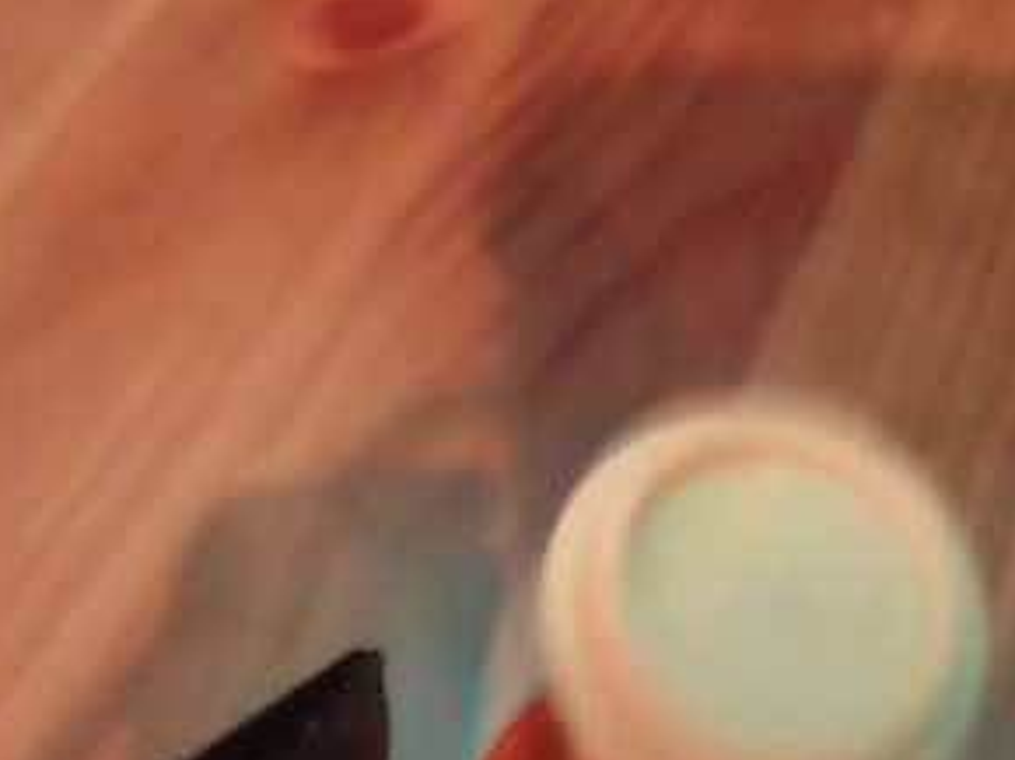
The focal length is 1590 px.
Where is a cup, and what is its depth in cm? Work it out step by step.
Position in the image: (757, 590)
Endpoints: (546, 680), (978, 575)
Span in pixels = √((978 − 546)² + (680 − 575)²) = 445 px
Physical span ≈ 3.6 cm
Distance from the camera = focal length × physical span ÷ span in pixels = 1590 × 3.6 ÷ 445 = 12.9 cm
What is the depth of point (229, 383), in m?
0.176
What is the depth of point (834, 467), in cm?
13.2
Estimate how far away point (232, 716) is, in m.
0.156
